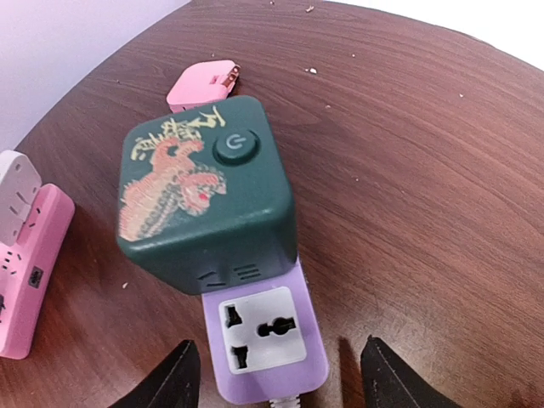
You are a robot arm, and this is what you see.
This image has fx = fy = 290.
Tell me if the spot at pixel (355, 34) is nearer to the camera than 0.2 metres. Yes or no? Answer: No.
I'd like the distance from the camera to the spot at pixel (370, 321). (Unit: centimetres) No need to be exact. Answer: ~14 centimetres.
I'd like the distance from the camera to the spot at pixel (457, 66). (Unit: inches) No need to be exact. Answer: ~9 inches.
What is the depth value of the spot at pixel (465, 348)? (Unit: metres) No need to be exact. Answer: ~0.12 metres.
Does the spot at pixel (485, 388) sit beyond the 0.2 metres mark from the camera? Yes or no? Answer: No.
